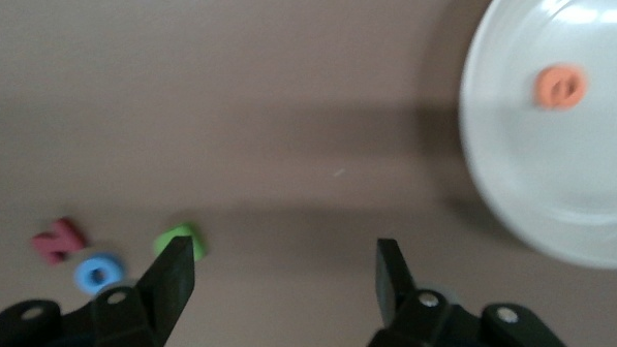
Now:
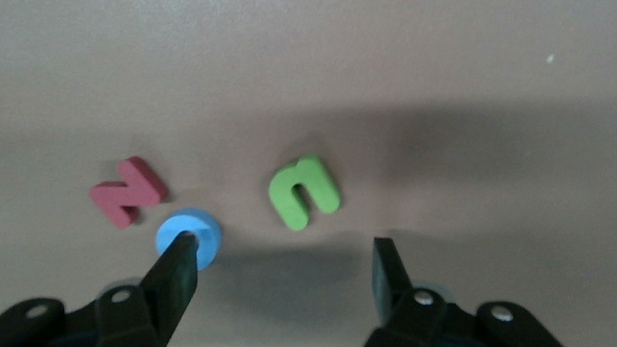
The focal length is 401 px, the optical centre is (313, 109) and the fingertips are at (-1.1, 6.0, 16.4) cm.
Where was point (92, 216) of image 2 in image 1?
[30, 256]
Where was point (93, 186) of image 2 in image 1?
[32, 237]
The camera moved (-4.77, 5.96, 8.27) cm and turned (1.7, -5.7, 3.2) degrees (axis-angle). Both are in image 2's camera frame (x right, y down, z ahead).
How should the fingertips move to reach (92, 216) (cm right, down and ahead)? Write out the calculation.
Match in image 1: (30, 256)
Lens distortion: small
With the camera's turn undone = (30, 256) rotated by (-1.7, 5.7, -3.2) degrees = (92, 274)
Parallax in y = 274 - 216 = 58 px
Pixels from centre = 274 - 109 = 165 px
Depth = (focal length * move down - pixels from centre * move ahead) / parallax = (401 * 5.96 - 165 * 8.27) / 58 = (2389.96 - 1364.55) / 58 = 1025.41 / 58 = 17.7 cm
Right of the camera = (x - centre x) * depth / focal length = (92 - 313) * 17.7 / 401 = -9.8 cm
Down from the camera = (y - centre y) * depth / focal length = (216 - 109) * 17.7 / 401 = 4.7 cm
Offset = (right, down, depth) - fingertips = (-9.8, 4.7, 17.7) - (-1.1, 6.0, 16.4) = (-8.7, -1.3, 1.3) cm
Between the fingers? no
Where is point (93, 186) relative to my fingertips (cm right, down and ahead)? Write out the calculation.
Match in image 1: (32, 237)
Lens distortion: small
With the camera's turn undone = (32, 237) rotated by (-1.7, 5.7, -3.2) degrees = (93, 256)
Parallax in y = 256 - 186 = 70 px
Pixels from centre = 256 - 109 = 147 px
Depth = (focal length * move down - pixels from centre * move ahead) / parallax = (401 * 5.96 - 147 * 8.27) / 70 = (2389.96 - 1215.69) / 70 = 1174.27 / 70 = 16.8 cm
Right of the camera: about -9.4 cm
Down from the camera: about 3.3 cm
Offset = (right, down, depth) - fingertips = (-9.4, 3.3, 16.8) - (-1.1, 6.0, 16.4) = (-8.3, -2.7, 0.4) cm
Between the fingers? no
